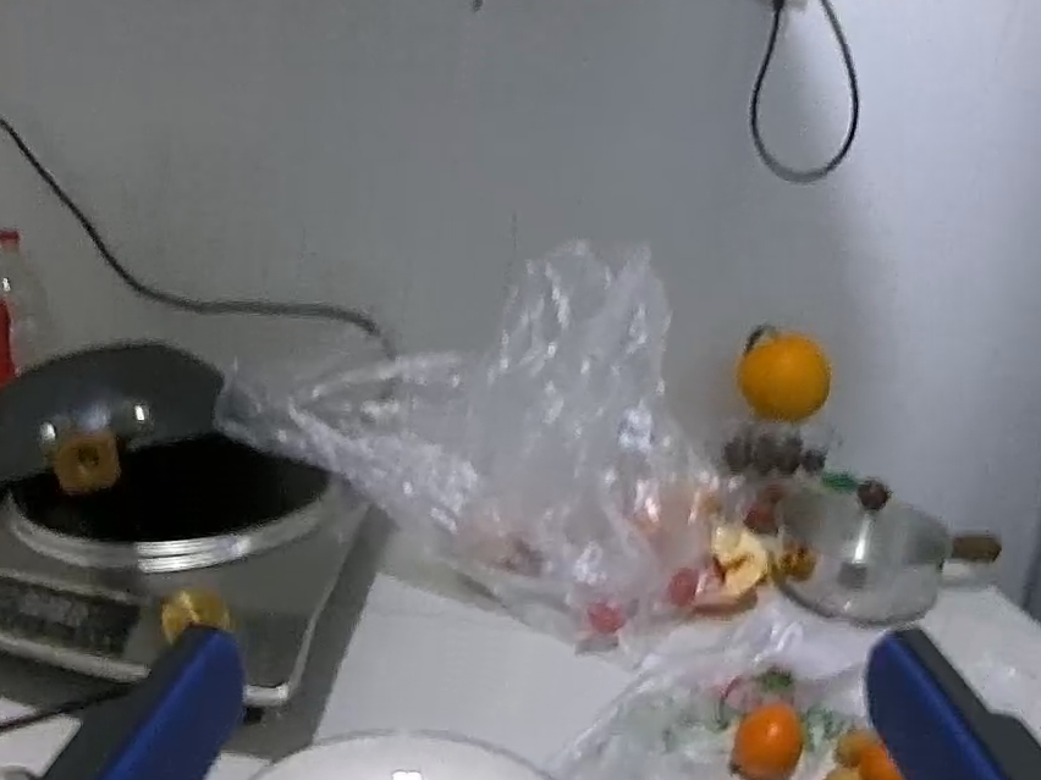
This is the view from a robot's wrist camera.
Q: With x growing to the right, is centre_x minus the yellow fruit seen at 781,369's x less than zero?
A: Yes.
Q: Which side of the image centre has room free of the yellow fruit seen at 781,369, left or right?
A: Left.
